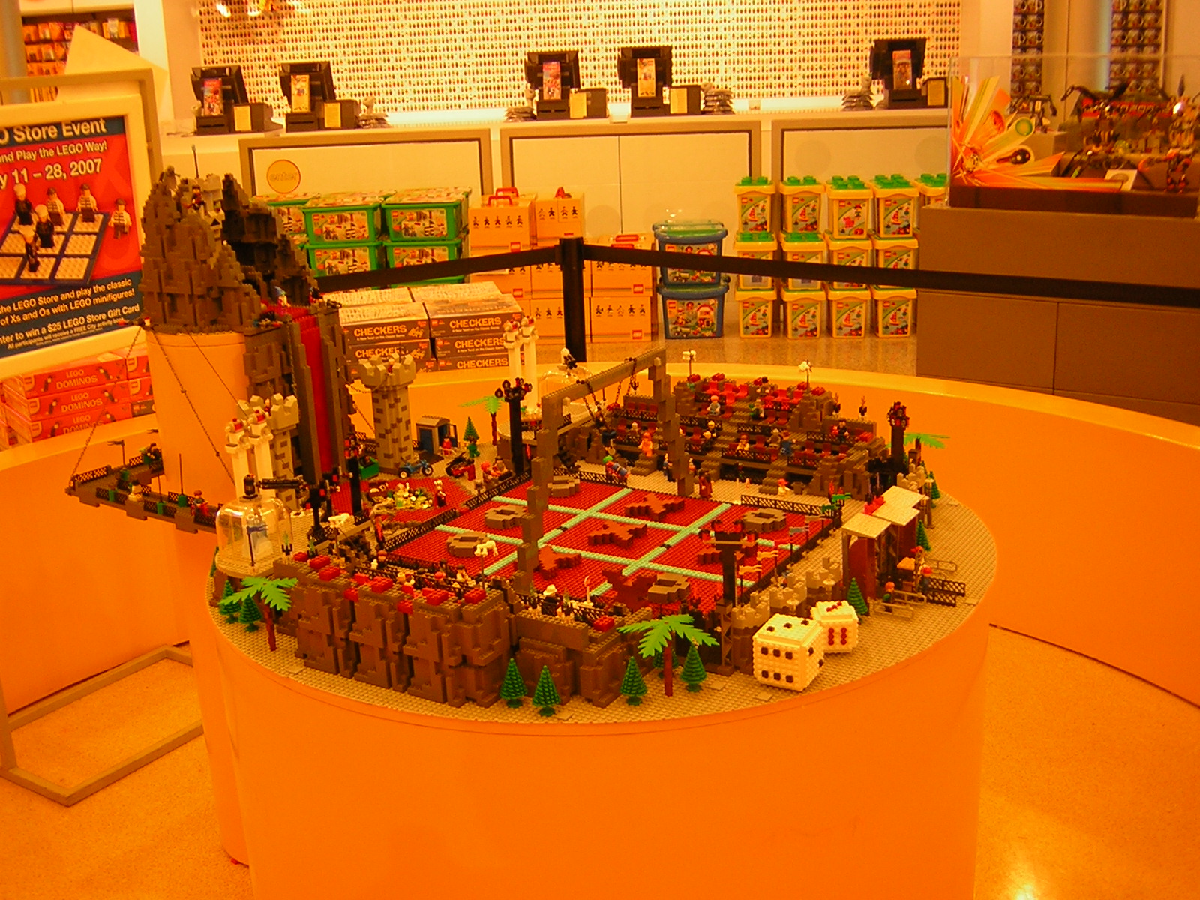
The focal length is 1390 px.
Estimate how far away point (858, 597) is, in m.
1.881
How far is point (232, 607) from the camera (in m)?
1.974
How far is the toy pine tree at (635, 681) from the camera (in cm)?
165.4
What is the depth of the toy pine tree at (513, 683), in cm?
168.4
